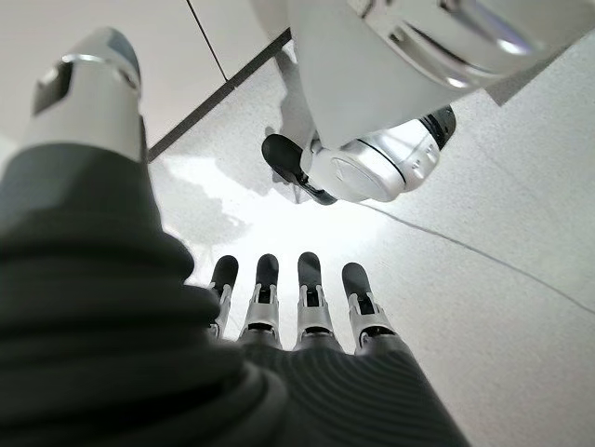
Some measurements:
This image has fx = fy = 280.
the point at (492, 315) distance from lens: 571 mm.
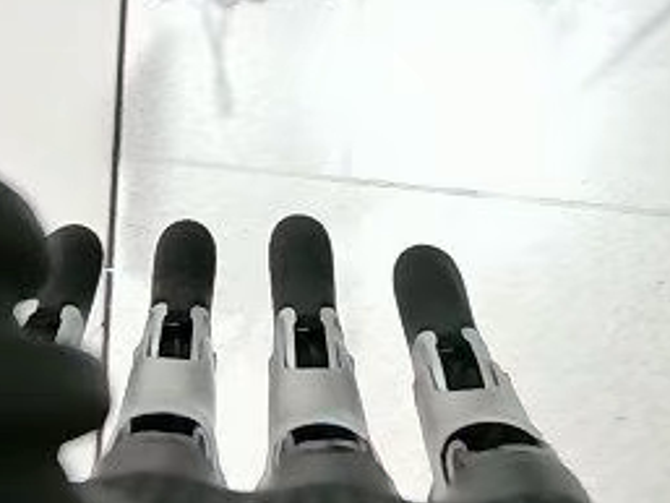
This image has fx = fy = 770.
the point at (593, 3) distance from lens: 555 mm.
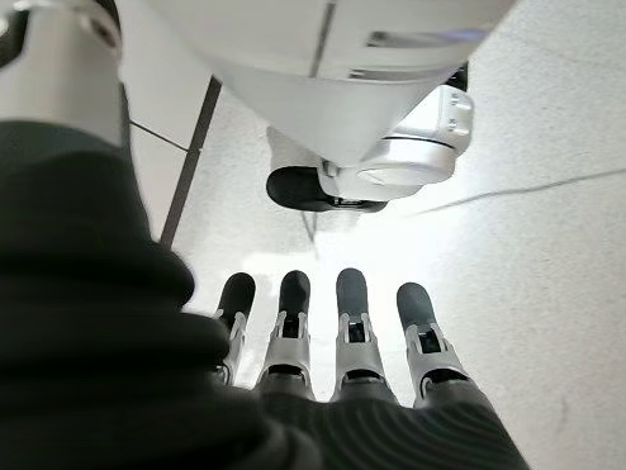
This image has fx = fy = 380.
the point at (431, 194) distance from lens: 563 mm.
